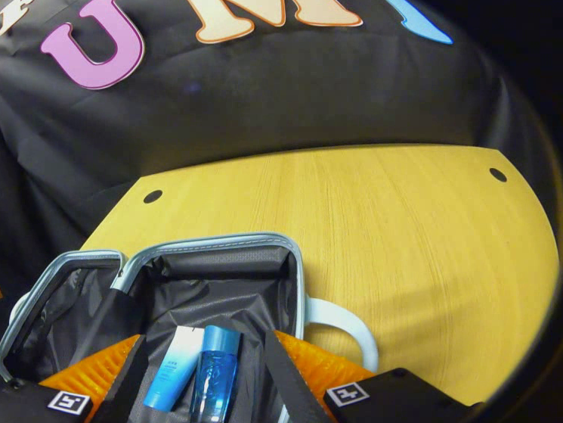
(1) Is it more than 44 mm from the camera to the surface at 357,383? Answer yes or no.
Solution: yes
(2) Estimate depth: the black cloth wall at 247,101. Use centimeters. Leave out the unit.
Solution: 48.4
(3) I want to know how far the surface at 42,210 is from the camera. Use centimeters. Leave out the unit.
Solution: 54.5
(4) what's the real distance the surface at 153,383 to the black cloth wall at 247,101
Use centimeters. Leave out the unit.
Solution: 58.2
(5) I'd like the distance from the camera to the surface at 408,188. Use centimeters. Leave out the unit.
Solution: 44.9
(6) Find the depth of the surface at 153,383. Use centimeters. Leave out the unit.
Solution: 16.8
